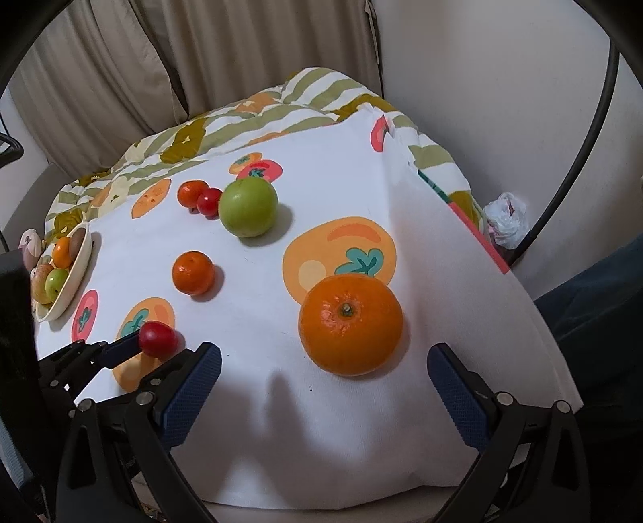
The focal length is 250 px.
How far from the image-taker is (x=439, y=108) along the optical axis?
0.678 meters

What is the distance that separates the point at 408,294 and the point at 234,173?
25.2 cm

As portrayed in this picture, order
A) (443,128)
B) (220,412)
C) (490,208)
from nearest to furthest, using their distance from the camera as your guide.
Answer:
(220,412), (490,208), (443,128)

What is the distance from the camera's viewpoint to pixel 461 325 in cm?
10.8

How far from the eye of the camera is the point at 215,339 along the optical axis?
0.559ft

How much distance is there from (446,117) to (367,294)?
89.4 cm

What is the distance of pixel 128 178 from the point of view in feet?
2.504

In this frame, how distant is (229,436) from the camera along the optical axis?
0.428 ft

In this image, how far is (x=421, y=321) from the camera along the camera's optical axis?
14.6cm

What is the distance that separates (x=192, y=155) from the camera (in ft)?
2.411

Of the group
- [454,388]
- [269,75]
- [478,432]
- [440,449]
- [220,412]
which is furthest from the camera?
[269,75]

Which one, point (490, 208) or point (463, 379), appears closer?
point (463, 379)

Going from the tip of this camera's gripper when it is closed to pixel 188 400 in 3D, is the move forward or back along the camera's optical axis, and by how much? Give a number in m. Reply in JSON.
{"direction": "back", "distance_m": 0.056}

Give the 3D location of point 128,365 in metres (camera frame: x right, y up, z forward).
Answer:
(-0.180, -0.084, 0.165)

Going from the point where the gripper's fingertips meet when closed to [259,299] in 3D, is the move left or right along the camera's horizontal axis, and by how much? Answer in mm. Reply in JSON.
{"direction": "left", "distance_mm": 48}

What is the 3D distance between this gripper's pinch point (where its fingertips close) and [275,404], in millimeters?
56

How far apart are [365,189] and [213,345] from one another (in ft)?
0.624

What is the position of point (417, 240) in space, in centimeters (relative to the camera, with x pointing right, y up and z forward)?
(5.8, 2.1, 14.0)

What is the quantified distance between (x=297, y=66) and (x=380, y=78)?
1.464ft

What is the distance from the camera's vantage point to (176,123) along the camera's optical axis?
3.041 feet

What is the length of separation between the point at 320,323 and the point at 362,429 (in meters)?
0.072

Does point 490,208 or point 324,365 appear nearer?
point 324,365

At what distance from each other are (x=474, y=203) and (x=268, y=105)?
0.909m

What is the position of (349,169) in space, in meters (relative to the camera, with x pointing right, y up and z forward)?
(0.030, 0.112, 0.245)

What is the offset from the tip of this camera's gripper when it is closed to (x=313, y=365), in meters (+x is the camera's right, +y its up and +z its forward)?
(-0.007, -0.021, 0.021)

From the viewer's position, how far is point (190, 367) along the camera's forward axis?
83 millimetres
